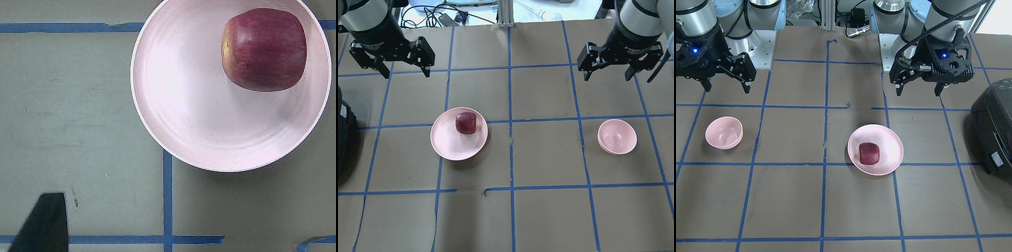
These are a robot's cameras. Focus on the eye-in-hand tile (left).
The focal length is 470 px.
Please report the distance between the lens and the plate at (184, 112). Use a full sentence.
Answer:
Seen from the camera, the plate at (184, 112) lies at a depth of 19.1 inches.
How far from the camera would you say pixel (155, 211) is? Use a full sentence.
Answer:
Pixel (155, 211) appears at a camera distance of 20.7 inches.
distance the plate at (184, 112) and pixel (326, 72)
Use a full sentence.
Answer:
Measured in 3D, the distance from the plate at (184, 112) to pixel (326, 72) is 5.8 inches.
